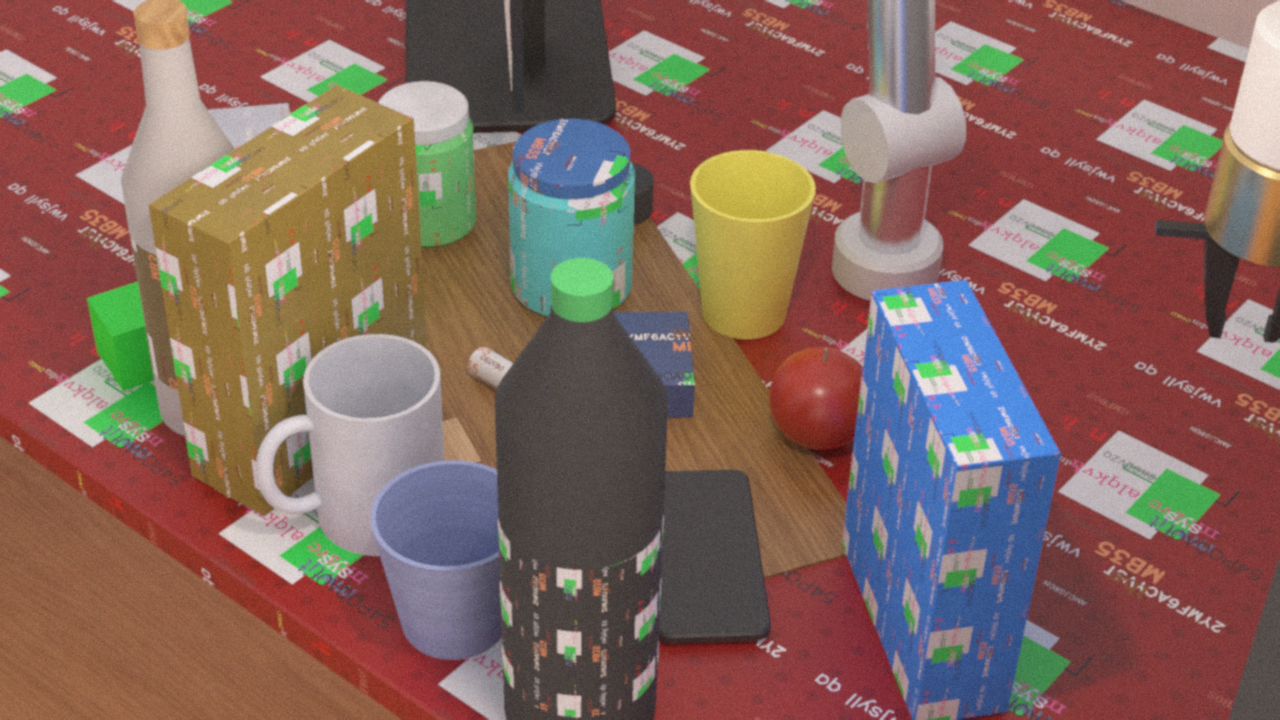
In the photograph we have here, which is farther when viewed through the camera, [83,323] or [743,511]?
[83,323]

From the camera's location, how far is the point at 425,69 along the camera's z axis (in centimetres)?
168.9

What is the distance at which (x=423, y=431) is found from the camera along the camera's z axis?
122.8 cm

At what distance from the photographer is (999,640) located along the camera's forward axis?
1141 millimetres

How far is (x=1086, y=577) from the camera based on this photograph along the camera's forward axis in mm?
1272

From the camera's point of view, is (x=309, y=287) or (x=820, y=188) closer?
(x=309, y=287)

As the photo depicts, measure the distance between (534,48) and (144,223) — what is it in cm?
51.7

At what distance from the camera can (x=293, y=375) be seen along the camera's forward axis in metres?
1.260

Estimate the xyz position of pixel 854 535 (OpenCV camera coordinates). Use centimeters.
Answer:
(13.1, 10.8, 125.4)

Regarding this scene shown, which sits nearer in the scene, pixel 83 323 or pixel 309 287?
pixel 309 287

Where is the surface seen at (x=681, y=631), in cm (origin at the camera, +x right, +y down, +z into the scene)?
(2.5, 16.1, 121.6)

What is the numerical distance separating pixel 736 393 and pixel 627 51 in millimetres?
453

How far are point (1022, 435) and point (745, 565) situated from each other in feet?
0.828

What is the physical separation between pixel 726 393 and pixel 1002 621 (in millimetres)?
325

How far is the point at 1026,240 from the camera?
60.78 inches

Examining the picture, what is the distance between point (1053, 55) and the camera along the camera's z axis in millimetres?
1751

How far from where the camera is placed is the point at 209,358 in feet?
4.046
